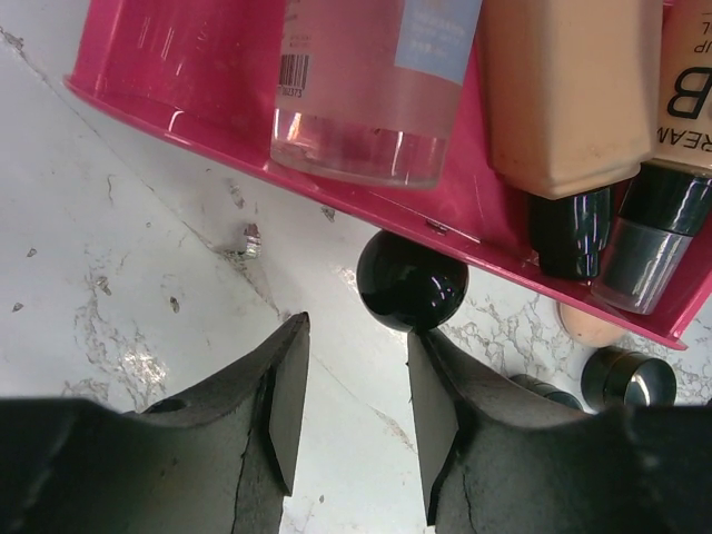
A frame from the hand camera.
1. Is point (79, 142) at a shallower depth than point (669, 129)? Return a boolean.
False
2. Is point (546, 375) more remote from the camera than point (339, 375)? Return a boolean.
True
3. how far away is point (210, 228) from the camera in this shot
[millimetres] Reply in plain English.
Around 201 millimetres.
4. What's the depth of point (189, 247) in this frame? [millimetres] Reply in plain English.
199 millimetres or so.
